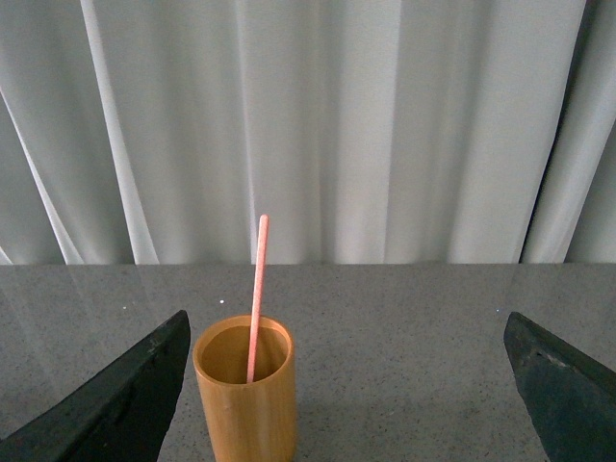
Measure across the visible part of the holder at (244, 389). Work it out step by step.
True size ≈ 7.3 cm
Edge pixels: (199, 390), (294, 387)
Size in the image = √((294 − 199)² + (390 − 387)²) = 95 px
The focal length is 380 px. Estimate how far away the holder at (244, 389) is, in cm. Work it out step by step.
Distance = focal length × true size / size in the image = 380 × 7.3 / 95 = 29.2 cm
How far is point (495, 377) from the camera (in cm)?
43.4
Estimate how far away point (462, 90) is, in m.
0.52
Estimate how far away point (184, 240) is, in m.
0.64
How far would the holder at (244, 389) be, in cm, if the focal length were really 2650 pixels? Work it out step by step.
Distance = focal length × true size / size in the image = 2650 × 7.3 / 95 = 203.6 cm
